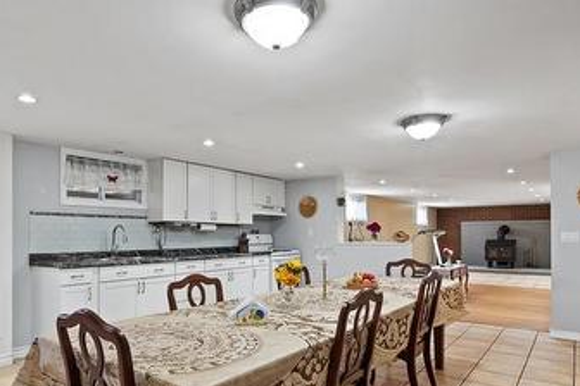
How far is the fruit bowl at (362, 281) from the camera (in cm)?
315.7
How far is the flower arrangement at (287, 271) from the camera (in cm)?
239.6
